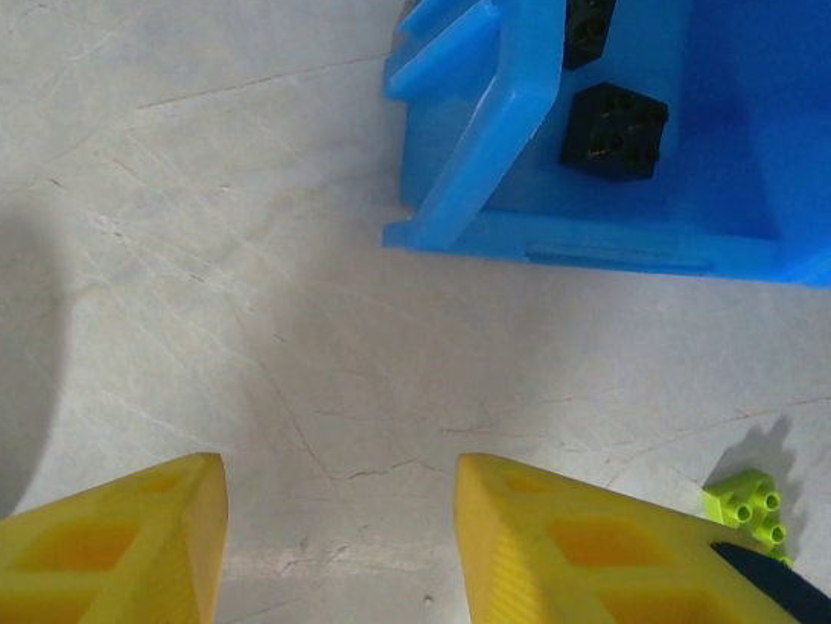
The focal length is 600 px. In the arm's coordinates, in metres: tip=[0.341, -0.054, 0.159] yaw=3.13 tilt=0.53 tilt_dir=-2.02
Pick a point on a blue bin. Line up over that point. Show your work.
Blue bin: pixel (720, 26)
Where the gripper would land: (249, 359)
Offset right in the picture ~ 0.192 m
Offset up in the picture ~ 0.134 m
Picture right, in the arm's axes = (cos(yaw), sin(yaw)) = (cos(3.13), sin(3.13)) = (-1.000, 0.012)
Picture up, in the arm's axes = (-sin(yaw), cos(yaw)) = (-0.012, -1.000)
Move = offset right * picture right + offset up * picture up = 0.192 * (-1.000, 0.012) + 0.134 * (-0.012, -1.000) = (-0.194, -0.132) m
New position = tip + move = (0.341, -0.054) + (-0.194, -0.132) = (0.147, -0.186) m
Length of the move = sqrt((-0.194)**2 + (-0.132)**2) = 0.235 m
Lined up already (within 0.02 m)? 0.235 >= 0.02, so no
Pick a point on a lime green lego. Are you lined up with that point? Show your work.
Lime green lego: pixel (745, 501)
Where the gripper would land: (249, 359)
Offset right in the picture ~ 0.223 m
Offset up in the picture ~ -0.072 m
Picture right, in the arm's axes = (cos(yaw), sin(yaw)) = (cos(3.13), sin(3.13)) = (-1.000, 0.012)
Picture up, in the arm's axes = (-sin(yaw), cos(yaw)) = (-0.012, -1.000)
Move = offset right * picture right + offset up * picture up = 0.223 * (-1.000, 0.012) + (-0.072) * (-0.012, -1.000) = (-0.222, 0.075) m
New position = tip + move = (0.341, -0.054) + (-0.222, 0.075) = (0.119, 0.021) m
Length of the move = sqrt((-0.222)**2 + 0.075**2) = 0.234 m
Lined up (within 0.02 m)? 0.234 >= 0.02, so no
